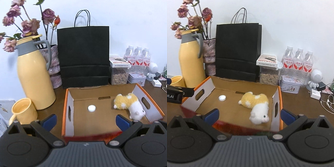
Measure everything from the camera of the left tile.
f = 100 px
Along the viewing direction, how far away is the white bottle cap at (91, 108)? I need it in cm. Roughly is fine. 38 cm
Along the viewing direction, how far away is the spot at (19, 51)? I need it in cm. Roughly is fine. 30 cm
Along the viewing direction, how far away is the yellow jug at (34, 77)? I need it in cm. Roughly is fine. 34 cm
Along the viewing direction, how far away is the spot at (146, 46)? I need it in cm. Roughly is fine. 52 cm
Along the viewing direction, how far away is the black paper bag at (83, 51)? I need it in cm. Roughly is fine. 46 cm
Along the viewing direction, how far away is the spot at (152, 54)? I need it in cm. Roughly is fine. 55 cm
